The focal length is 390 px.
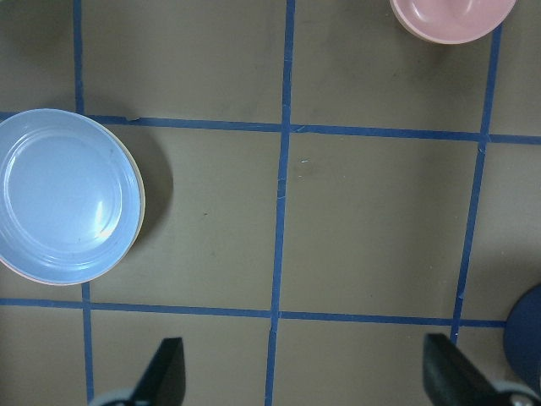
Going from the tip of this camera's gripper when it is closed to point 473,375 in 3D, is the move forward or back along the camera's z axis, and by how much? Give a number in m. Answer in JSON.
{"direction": "back", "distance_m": 0.045}

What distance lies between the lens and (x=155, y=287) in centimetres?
51.0

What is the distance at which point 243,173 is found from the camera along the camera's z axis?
48.1cm

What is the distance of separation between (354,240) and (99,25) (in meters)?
0.40

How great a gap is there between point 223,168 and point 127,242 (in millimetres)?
142

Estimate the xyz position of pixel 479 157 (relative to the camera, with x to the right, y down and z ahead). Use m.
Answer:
(0.251, -0.055, 0.475)

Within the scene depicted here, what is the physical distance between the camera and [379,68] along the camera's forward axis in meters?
0.46

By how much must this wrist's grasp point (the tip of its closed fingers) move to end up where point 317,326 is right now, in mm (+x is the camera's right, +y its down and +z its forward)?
(48, 104, 358)

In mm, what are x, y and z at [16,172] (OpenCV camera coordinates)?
(-308, -37, 472)

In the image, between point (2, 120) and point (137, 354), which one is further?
point (137, 354)

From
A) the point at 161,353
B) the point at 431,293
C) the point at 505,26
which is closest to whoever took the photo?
the point at 161,353

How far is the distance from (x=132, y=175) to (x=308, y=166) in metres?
0.21

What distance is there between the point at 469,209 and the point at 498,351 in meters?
0.20

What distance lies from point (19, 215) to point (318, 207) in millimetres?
368

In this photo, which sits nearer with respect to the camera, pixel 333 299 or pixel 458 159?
pixel 458 159

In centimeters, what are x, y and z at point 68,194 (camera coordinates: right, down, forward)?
(-24.8, -1.0, 47.8)

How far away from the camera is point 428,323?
1.690ft

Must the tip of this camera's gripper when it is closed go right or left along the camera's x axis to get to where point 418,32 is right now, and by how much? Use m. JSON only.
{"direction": "right", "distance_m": 0.136}

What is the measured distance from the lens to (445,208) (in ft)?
1.59

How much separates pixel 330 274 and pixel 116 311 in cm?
28.4

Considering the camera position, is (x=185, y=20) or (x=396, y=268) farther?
(x=396, y=268)

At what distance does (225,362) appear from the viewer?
529 millimetres

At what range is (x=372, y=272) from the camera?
50.2 centimetres

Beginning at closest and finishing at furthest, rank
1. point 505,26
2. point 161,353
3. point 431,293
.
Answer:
point 161,353 → point 505,26 → point 431,293

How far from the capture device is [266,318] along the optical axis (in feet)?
1.69

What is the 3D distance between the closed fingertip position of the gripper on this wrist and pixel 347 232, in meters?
0.34

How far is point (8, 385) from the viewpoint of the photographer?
0.54 metres
